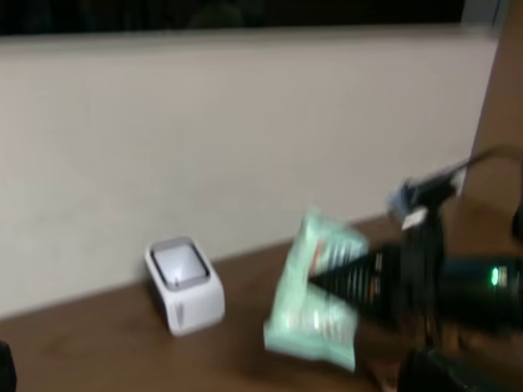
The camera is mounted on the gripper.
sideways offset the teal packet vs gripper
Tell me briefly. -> 0.092 m to the right, roughly.
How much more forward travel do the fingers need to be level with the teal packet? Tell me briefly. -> 0.203 m forward.
